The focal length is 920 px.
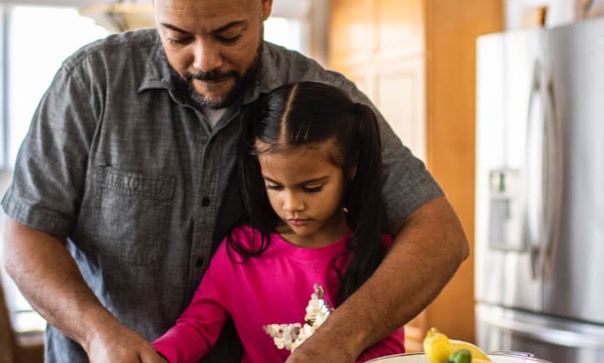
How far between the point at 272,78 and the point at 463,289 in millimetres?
3293

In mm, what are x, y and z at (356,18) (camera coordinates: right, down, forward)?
(310, -923, 5259)

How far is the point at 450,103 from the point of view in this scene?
468 cm

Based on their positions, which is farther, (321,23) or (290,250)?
(321,23)

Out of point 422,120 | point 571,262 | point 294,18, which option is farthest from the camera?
point 294,18

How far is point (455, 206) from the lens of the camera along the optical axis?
15.4ft

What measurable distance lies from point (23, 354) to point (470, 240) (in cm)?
243

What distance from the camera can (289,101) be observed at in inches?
58.9

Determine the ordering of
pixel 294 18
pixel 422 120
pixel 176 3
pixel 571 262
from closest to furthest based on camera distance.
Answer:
1. pixel 176 3
2. pixel 571 262
3. pixel 422 120
4. pixel 294 18

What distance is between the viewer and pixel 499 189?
13.0ft

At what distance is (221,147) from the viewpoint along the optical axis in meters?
1.60

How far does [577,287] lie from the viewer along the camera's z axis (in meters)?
3.52

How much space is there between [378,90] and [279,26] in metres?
0.94

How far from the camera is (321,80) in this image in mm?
1680

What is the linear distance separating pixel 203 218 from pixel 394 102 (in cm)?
339

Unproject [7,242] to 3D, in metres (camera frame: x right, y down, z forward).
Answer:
(-0.48, 0.10, 1.49)

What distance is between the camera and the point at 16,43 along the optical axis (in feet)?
16.3

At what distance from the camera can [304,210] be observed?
1.48m

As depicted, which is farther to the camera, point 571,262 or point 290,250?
point 571,262

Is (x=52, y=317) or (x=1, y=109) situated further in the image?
(x=1, y=109)

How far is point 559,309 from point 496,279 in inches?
15.2

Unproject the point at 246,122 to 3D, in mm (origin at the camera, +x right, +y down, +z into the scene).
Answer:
(-93, -99, 1543)

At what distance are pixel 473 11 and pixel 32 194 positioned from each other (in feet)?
11.9
